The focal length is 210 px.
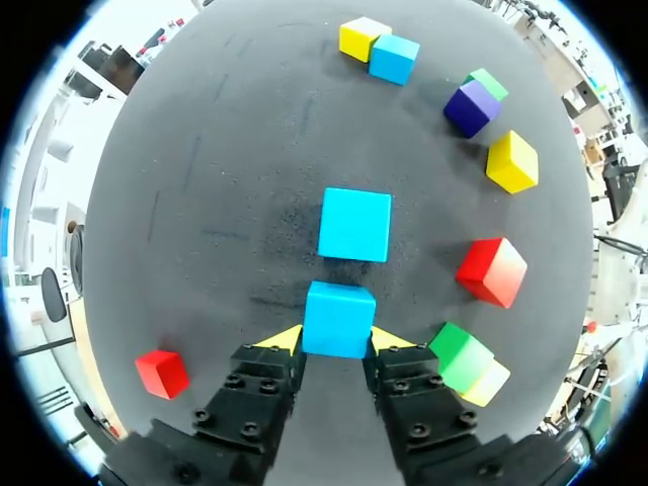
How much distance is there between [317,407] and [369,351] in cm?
7.4

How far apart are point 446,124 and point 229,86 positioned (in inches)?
7.05

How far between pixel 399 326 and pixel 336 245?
68mm

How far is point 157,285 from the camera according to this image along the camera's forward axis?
0.399 ft

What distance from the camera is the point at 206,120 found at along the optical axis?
0.413 ft

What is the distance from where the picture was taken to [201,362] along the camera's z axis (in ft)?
0.391

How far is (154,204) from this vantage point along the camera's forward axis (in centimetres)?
12.4

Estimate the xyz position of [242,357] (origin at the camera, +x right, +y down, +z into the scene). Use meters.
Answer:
(-0.035, 0.043, 0.069)

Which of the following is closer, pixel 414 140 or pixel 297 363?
pixel 297 363

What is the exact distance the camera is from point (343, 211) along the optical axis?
0.092 meters

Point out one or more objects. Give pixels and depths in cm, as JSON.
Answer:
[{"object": "blue cube", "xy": [338, 313], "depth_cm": 8.9}]

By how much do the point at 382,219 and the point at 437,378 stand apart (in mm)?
70

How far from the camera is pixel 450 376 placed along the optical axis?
0.088 metres

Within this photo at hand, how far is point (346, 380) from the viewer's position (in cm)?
11.8

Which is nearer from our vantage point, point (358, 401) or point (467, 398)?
point (467, 398)

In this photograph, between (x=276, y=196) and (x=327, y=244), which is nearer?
(x=327, y=244)

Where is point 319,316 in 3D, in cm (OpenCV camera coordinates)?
(-0.6, 3.0, 8.9)

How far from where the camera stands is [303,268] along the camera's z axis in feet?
0.397
